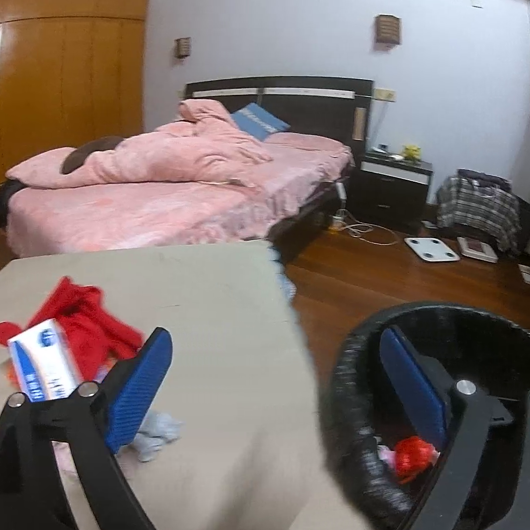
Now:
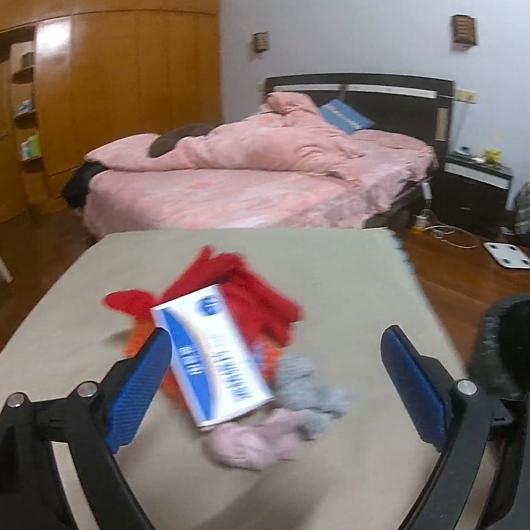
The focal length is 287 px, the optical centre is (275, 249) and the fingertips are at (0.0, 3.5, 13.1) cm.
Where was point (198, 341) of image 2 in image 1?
[38, 369]
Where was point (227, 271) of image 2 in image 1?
[74, 302]
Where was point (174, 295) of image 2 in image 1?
[30, 327]
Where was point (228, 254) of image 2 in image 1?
[76, 285]
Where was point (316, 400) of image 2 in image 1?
[144, 426]
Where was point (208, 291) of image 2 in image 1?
[47, 324]
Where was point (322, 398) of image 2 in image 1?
[149, 424]
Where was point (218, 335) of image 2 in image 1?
[53, 364]
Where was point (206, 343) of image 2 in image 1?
[44, 371]
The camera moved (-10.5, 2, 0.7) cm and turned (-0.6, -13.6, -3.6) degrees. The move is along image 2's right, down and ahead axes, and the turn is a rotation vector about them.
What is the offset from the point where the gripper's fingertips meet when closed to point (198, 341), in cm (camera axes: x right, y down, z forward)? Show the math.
In image 1: (38, 369)
Lens distortion: too large to triangulate
Depth ≈ 20.1 cm
Right of the camera ≈ -5.8 cm
Down from the camera ≈ 6.8 cm
From the fingertips = (right, down, depth) - fingertips = (-5.8, 6.8, 20.1) - (0.0, 3.5, 13.1) = (-5.8, 3.3, 7.0) cm
Is that point where the fingertips would close? no
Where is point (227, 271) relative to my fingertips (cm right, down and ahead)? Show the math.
In image 1: (74, 302)
Lens distortion: too large to triangulate
Depth ≈ 28.5 cm
Right of the camera = (x - centre x) * depth / focal length = (227 - 275) * 28.5 / 287 = -4.8 cm
Down from the camera = (y - centre y) * depth / focal length = (271 - 249) * 28.5 / 287 = 2.2 cm
From the fingertips = (right, down, depth) - fingertips = (-4.8, 2.2, 28.5) - (0.0, 3.5, 13.1) = (-4.8, -1.3, 15.4) cm
Is that point where the fingertips would close? no
